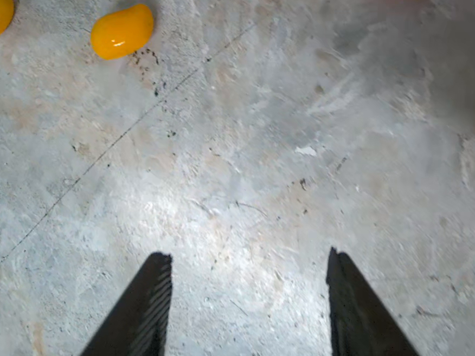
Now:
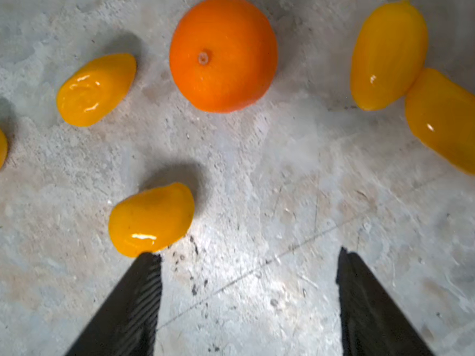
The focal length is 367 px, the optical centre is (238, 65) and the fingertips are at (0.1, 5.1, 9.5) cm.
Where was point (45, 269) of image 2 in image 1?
[43, 99]
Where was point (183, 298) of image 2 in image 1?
[148, 100]
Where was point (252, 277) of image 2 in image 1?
[198, 73]
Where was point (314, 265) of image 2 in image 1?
[241, 56]
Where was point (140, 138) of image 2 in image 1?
out of view
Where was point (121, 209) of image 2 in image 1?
[101, 22]
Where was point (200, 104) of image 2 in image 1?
out of view
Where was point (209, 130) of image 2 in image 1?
out of view
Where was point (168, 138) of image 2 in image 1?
out of view
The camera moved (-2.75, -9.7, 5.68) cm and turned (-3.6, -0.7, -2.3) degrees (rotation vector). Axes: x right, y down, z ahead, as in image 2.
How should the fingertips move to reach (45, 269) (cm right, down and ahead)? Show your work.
Same point in image 1: (43, 99)
Lens distortion: small
With the camera's turn undone = (43, 99) rotated by (3.6, 0.7, 2.3) degrees = (49, 68)
Disparity in y = 68 - 269 = -201 px
Pixels from centre = 68 - 65 = 3 px
Depth = (focal length * move down - pixels from centre * move ahead) / disparity = (367 * (-9.7) - 3 * 5.68) / (-201) = (-3559.9 - 17.04) / (-201) = -3576.94 / (-201) = 17.8 cm
Right of the camera: about -9.4 cm
Down from the camera: about 9.3 cm
Offset = (right, down, depth) - fingertips = (-9.4, 9.3, 17.8) - (0.1, 5.1, 9.5) = (-9.5, 4.2, 8.3) cm
Between the fingers? no
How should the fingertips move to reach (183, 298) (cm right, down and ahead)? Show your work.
Same point in image 1: (148, 100)
Lens distortion: small
With the camera's turn undone = (148, 100) rotated by (3.6, 0.7, 2.3) degrees = (152, 73)
Disparity in y = 73 - 298 = -225 px
Pixels from centre = 73 - 65 = 8 px
Depth = (focal length * move down - pixels from centre * move ahead) / disparity = (367 * (-9.7) - 8 * 5.68) / (-225) = (-3559.9 - 45.44) / (-225) = -3605.34 / (-225) = 16.0 cm
Right of the camera: about -2.4 cm
Down from the camera: about 9.6 cm
Offset = (right, down, depth) - fingertips = (-2.4, 9.6, 16.0) - (0.1, 5.1, 9.5) = (-2.5, 4.5, 6.5) cm
Between the fingers? no
